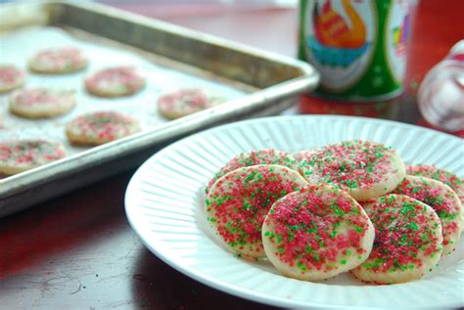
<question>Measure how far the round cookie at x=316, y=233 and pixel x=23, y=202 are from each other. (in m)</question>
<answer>About 0.205 m</answer>
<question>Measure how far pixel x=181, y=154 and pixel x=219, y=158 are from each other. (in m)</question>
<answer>About 0.027 m</answer>
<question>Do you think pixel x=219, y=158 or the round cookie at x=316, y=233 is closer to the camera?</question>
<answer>The round cookie at x=316, y=233</answer>
